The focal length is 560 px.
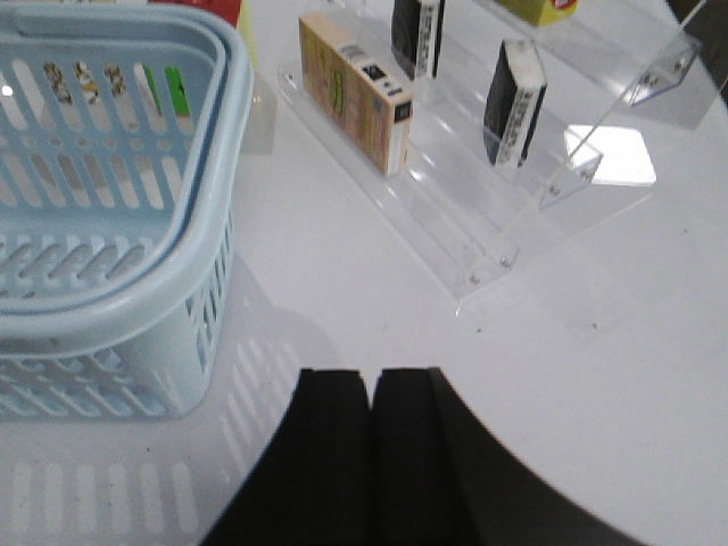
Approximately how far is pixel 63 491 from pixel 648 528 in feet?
1.16

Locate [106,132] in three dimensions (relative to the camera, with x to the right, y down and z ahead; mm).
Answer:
(-175, -88, 390)

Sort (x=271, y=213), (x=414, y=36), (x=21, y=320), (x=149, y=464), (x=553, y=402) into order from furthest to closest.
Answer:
(x=271, y=213)
(x=414, y=36)
(x=553, y=402)
(x=149, y=464)
(x=21, y=320)

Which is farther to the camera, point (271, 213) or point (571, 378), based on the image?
point (271, 213)

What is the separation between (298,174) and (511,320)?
22.9 centimetres

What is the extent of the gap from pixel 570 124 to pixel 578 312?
224mm

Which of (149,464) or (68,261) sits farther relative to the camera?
(68,261)

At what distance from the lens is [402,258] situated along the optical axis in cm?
45.6

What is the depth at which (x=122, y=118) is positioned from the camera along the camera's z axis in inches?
15.07

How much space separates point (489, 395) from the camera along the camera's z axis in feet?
1.27

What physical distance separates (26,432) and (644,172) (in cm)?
53.7

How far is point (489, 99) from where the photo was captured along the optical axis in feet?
1.35

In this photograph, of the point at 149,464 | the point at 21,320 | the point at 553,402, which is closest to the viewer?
the point at 21,320

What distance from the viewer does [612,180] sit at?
0.52 meters

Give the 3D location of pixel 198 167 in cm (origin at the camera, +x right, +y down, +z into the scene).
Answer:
(-7.4, -4.2, 25.7)

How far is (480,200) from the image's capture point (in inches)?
19.62

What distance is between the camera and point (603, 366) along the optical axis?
1.320ft

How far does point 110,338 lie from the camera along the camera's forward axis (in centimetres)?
21.5

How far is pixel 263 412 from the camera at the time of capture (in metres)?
0.38

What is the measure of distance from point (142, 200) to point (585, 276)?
1.159 feet

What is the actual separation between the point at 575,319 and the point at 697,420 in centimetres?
10.1

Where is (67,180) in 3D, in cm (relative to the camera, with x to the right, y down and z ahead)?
(-21.9, -5.9, 42.2)
